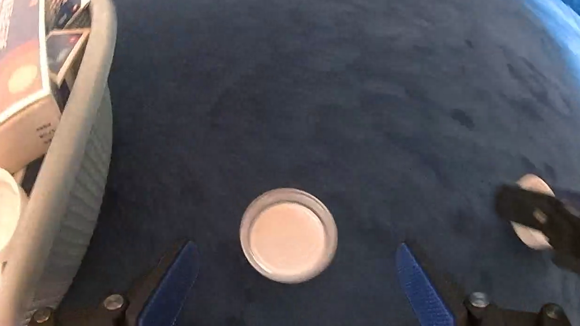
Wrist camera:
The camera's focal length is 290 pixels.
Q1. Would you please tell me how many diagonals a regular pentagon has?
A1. A regular pentagon has five diagonals.

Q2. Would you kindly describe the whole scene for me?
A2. A gripper with blue-padded fingers is held above a dark blue, soft-looking surface. A round, pale object sits between the fingers, and another pale object is partly hidden by the gripper on the right. On the left is the edge of a light-colored container with boxes and other items inside.

Q3. How wide is the white round lid located at (289, 236), for grasping purposes, in millimeters?
A3. 47 millimetres

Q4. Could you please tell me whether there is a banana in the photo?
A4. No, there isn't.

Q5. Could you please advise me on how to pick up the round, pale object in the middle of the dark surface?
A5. Center the open fingers over it, then close them gently around its rim and lift it straight up.

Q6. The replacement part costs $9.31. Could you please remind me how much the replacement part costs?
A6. $9.31

